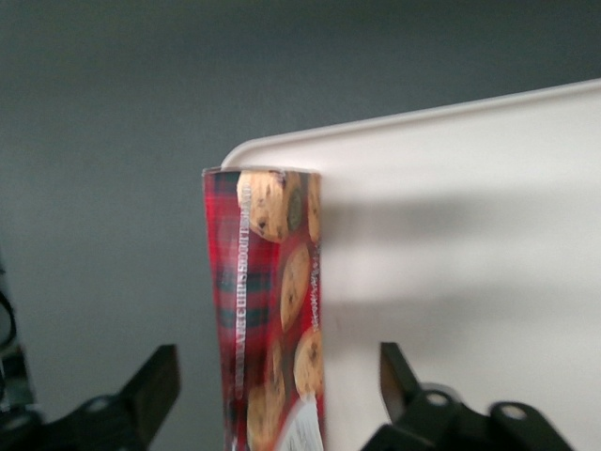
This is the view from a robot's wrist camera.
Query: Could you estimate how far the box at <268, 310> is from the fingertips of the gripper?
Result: 1.8 cm.
